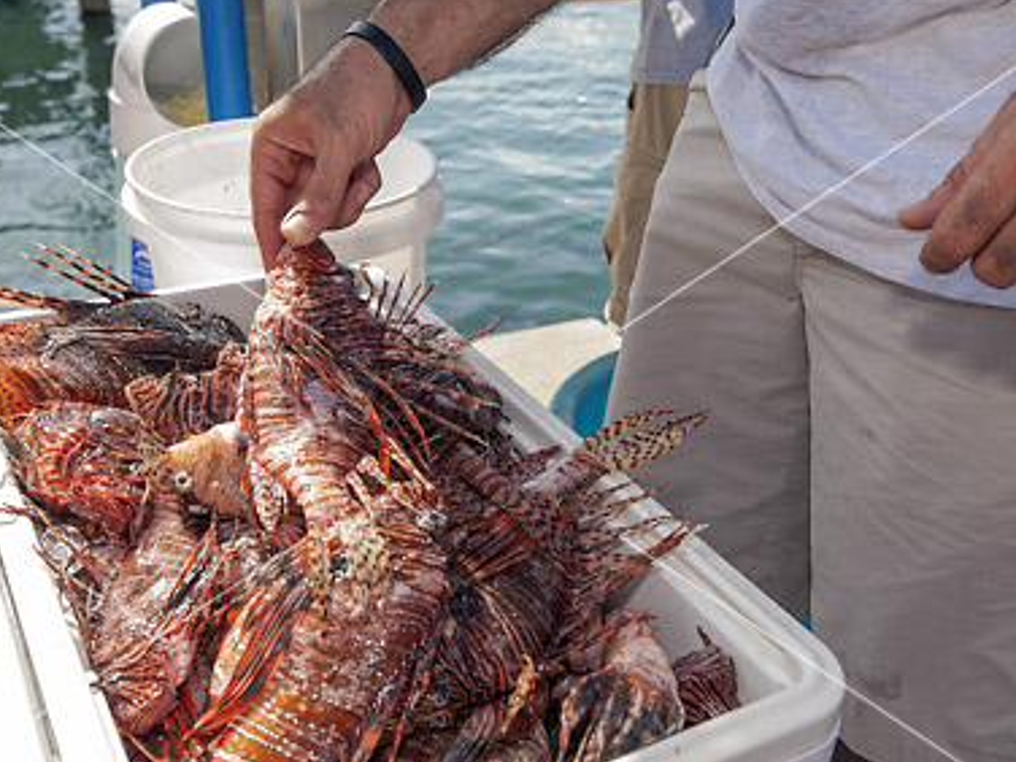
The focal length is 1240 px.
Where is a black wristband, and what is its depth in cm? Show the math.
Position in the image: (393, 58)
Edge pixels: (358, 20), (425, 98)
Size in the image = sqrt((425 - 358)^2 + (98 - 20)^2) = 103 px
Actual size ≈ 7.0 cm
Depth = focal length * actual size / size in the image = 1240 * 7.0 / 103 = 84.3 cm
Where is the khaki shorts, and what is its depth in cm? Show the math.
Position in the image: (639, 182)
Edge pixels: (609, 320), (657, 85)
Size in the image = sqrt((657 - 609)^2 + (320 - 85)^2) = 240 px
Actual size ≈ 28.4 cm
Depth = focal length * actual size / size in the image = 1240 * 28.4 / 240 = 146.7 cm
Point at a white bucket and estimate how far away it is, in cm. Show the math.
Position in the image: (220, 214)
Edge pixels: (122, 206), (441, 214)
Size in the image = sqrt((441 - 122)^2 + (214 - 206)^2) = 319 px
Actual size ≈ 28.6 cm
Depth = focal length * actual size / size in the image = 1240 * 28.6 / 319 = 111.2 cm
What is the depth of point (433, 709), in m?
0.624
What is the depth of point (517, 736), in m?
0.615
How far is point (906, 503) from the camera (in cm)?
77.2
